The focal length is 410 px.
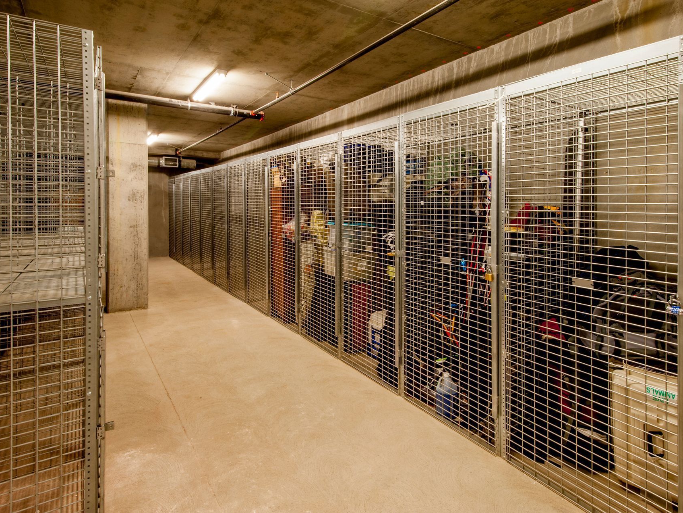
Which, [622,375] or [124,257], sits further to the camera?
[124,257]

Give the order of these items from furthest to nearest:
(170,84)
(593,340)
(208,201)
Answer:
(208,201) → (170,84) → (593,340)

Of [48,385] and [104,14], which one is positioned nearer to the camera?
[48,385]

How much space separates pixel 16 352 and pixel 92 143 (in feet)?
12.7

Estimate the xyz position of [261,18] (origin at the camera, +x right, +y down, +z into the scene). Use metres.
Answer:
(-0.67, -1.99, 3.44)

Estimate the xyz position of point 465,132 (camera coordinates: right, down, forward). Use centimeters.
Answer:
(81, -80, 263)

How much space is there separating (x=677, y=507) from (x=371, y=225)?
8.51ft

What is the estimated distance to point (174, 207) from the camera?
10.7 metres

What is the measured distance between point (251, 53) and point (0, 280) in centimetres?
314

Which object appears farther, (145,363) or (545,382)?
(145,363)

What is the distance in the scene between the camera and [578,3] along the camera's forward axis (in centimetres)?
293

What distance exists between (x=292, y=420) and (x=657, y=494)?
2123 millimetres

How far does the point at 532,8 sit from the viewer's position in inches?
120

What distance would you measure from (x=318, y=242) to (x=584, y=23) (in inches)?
115

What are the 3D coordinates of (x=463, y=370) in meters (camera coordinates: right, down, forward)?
(0.82, 0.76, 2.70)

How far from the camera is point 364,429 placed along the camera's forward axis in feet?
9.09

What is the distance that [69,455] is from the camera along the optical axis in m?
2.66

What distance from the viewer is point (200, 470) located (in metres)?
2.40

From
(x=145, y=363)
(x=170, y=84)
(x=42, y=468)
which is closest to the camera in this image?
(x=42, y=468)

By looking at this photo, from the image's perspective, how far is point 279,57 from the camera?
4312 millimetres

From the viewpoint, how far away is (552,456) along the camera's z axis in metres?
2.11

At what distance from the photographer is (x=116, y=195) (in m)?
5.86

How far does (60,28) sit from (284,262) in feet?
11.8
